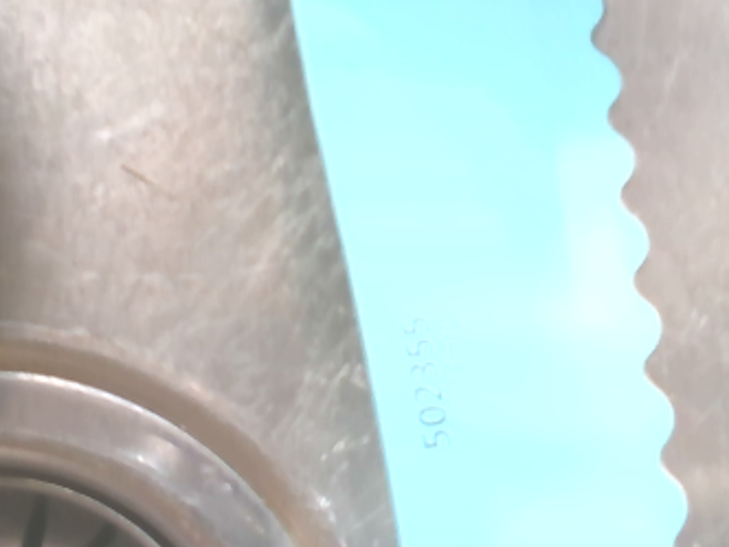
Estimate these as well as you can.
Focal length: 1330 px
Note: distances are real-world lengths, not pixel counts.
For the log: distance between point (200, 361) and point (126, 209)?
Just about 1.1 inches.

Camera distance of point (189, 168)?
Maybe 8.3 inches.

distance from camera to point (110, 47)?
Depth: 8.2 inches.

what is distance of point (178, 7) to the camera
8.3 inches or so.

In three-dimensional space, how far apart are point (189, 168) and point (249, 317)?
Straight line: 1.0 inches.

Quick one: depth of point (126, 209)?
About 8.2 inches.

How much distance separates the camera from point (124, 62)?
Maybe 8.2 inches.

